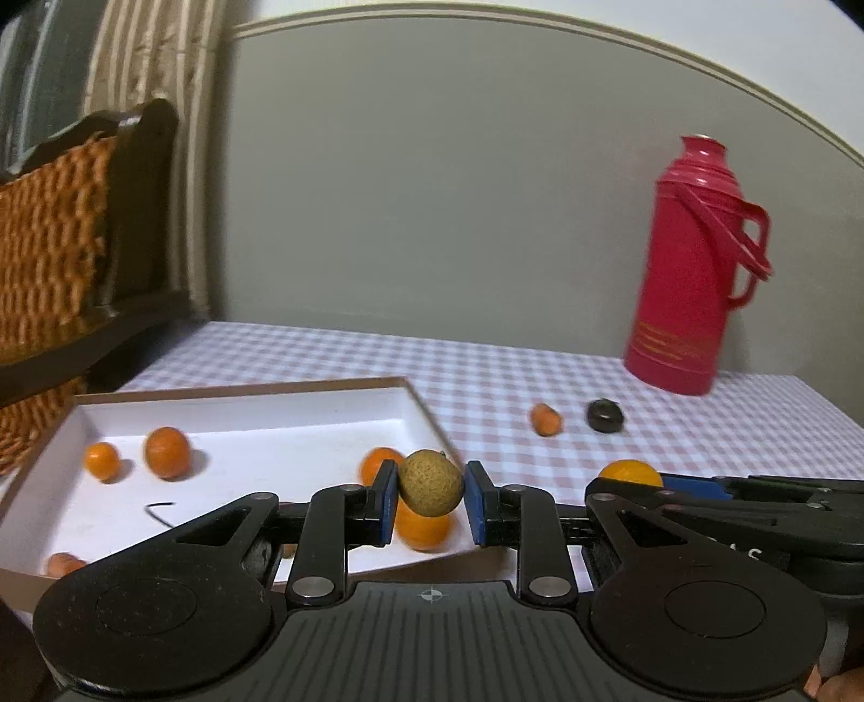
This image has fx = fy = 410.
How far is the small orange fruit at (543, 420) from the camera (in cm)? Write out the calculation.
Physical size ≈ 3.8 cm
Opposite edges: (530, 411), (562, 432)
Size in the image = √((562 - 530)² + (432 - 411)²) = 38 px
Depth = focal length × physical size / size in the image = 410 × 3.8 / 38 = 41.0 cm
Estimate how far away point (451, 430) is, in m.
0.381
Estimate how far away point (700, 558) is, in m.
0.060
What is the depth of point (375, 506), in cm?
10.3
